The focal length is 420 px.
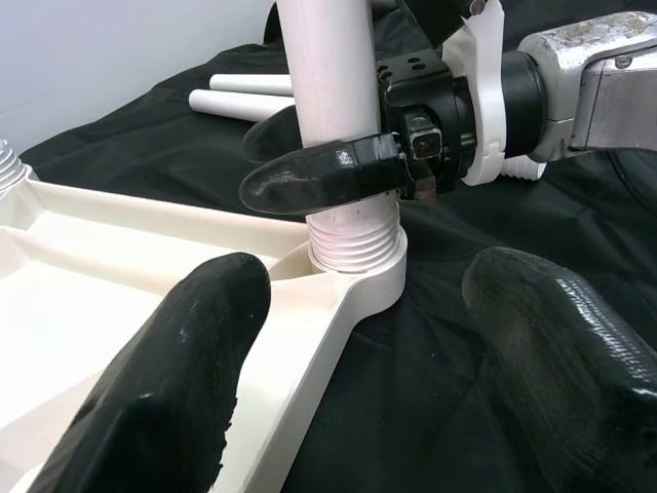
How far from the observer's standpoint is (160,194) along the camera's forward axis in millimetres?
356

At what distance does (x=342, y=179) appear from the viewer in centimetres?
17.1

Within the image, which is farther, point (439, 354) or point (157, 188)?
point (157, 188)

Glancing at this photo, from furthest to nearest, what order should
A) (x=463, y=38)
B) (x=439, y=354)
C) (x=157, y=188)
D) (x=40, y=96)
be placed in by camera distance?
(x=40, y=96) > (x=157, y=188) > (x=439, y=354) > (x=463, y=38)

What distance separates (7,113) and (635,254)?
0.620 m

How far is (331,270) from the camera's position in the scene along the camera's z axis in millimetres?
224

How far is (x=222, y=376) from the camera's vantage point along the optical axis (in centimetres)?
7.2

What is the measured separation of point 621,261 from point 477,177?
0.422 feet

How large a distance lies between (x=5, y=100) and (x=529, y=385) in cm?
60.0

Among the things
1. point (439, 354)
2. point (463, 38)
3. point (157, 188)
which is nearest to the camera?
point (463, 38)

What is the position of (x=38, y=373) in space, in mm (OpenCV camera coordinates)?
(-176, 78, 247)

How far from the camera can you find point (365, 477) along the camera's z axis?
0.183 meters

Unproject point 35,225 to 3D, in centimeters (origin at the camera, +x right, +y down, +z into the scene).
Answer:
(-25.2, -1.5, 35.0)

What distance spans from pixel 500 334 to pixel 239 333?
0.172 ft

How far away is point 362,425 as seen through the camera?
20.0cm

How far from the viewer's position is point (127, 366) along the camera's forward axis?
60mm

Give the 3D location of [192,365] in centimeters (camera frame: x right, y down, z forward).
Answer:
(-2.1, 1.8, 6.3)

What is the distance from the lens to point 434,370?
0.216m

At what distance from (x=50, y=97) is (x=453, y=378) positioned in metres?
0.561

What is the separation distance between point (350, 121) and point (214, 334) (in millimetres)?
130

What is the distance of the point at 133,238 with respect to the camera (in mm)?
312

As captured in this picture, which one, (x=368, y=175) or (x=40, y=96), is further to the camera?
(x=40, y=96)

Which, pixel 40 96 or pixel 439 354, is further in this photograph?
pixel 40 96
